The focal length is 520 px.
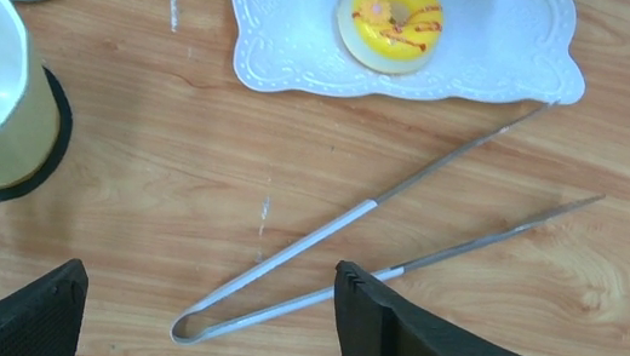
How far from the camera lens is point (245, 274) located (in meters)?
0.30

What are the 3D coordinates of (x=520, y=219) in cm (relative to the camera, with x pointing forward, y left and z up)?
(38.7, -14.0, -3.0)

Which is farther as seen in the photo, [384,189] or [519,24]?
[519,24]

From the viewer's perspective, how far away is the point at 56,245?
0.947 ft

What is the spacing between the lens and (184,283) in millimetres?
308

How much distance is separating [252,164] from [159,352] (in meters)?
0.13

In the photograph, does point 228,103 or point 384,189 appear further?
point 384,189

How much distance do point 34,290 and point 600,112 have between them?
1.394 ft

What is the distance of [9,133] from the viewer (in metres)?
0.20

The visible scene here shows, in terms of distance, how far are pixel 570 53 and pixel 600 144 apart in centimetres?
7.2

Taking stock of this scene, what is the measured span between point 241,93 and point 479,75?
16.8 centimetres

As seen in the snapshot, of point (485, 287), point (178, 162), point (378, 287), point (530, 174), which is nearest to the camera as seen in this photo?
point (378, 287)

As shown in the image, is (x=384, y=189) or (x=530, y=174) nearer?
(x=384, y=189)

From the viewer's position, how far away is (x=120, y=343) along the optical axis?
289mm

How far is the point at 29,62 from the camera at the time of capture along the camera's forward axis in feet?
0.65

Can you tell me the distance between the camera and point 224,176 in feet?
1.08

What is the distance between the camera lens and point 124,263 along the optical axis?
0.980 feet

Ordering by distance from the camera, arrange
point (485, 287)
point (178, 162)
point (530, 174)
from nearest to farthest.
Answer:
1. point (178, 162)
2. point (485, 287)
3. point (530, 174)

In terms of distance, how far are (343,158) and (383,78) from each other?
5.9 cm

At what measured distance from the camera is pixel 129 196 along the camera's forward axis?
0.31 meters

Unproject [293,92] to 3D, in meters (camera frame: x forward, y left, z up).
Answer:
(0.354, 0.016, 0.057)

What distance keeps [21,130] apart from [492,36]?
1.078 ft

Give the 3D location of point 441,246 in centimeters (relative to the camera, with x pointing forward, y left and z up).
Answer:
(36.5, -8.3, -4.7)
